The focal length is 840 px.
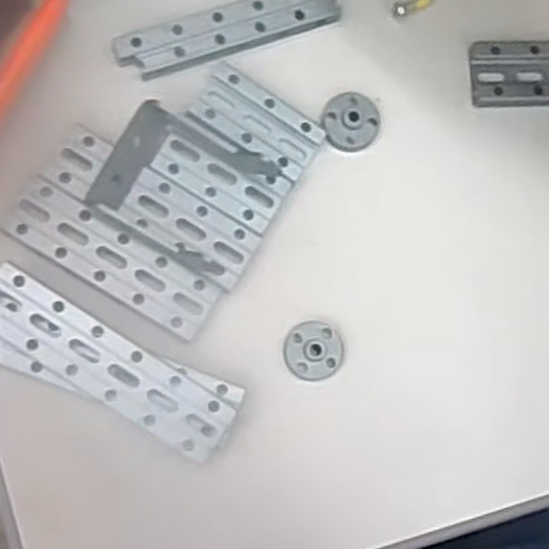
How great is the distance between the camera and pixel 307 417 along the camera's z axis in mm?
311

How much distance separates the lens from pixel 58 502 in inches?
11.74

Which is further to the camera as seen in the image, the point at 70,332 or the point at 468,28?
the point at 468,28

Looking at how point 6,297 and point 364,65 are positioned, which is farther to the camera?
point 364,65

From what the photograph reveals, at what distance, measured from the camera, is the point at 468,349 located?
33.0 cm

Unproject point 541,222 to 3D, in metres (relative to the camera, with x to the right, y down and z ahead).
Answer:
(0.106, -0.020, 0.340)

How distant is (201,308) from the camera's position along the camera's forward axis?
12.10 inches

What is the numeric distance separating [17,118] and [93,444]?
0.12 meters

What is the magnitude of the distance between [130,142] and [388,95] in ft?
0.34

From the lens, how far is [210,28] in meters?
0.33

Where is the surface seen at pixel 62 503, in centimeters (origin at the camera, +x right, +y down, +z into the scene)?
(-7.7, 8.3, 29.8)

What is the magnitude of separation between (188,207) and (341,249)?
6.0 centimetres

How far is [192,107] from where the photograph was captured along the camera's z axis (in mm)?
321

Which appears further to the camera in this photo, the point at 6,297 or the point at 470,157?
the point at 470,157

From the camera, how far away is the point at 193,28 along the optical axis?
1.064 ft

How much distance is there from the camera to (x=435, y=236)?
0.33 m

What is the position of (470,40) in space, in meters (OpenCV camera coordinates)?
(0.077, -0.092, 0.344)

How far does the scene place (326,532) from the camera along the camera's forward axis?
1.016ft

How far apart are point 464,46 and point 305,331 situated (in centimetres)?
13.1

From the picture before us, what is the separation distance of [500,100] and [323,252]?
0.09m

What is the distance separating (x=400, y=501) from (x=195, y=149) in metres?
0.15
